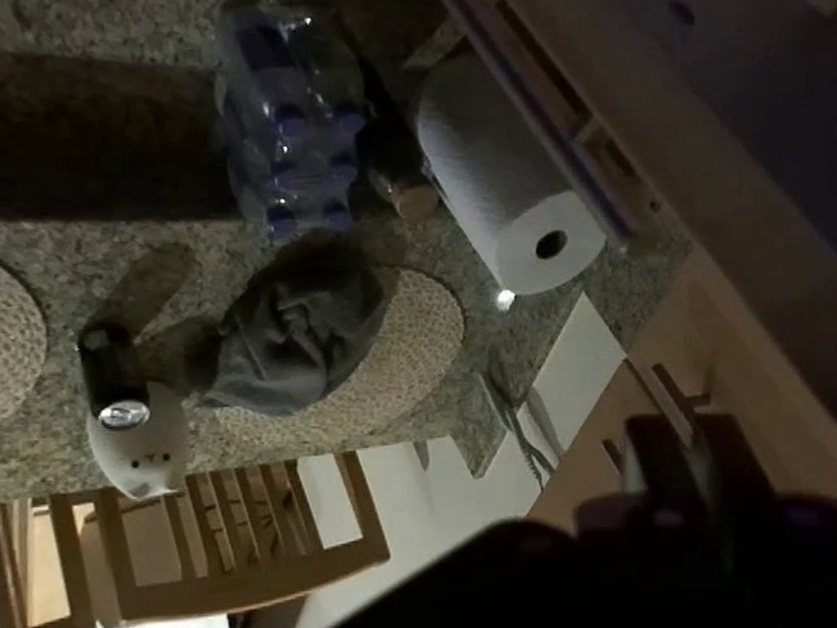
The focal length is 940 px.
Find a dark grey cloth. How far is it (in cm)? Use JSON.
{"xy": [291, 342], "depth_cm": 116.3}
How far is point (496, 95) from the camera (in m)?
1.141
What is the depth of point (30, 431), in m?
1.167
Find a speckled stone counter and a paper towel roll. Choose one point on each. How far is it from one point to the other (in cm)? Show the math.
Speckled stone counter: pixel (93, 252), depth ≈ 101.3 cm
Paper towel roll: pixel (504, 167), depth ≈ 107.7 cm
Gap across the image ≈ 45.3 cm
Depth gap = 107.7 − 101.3 = 6.4 cm
Distance = √(gap across the image² + depth gap²) = √(45.3² + 6.4²) = 45.7 cm
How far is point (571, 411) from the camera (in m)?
1.353
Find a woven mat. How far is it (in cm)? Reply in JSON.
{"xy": [423, 333], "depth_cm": 135.6}
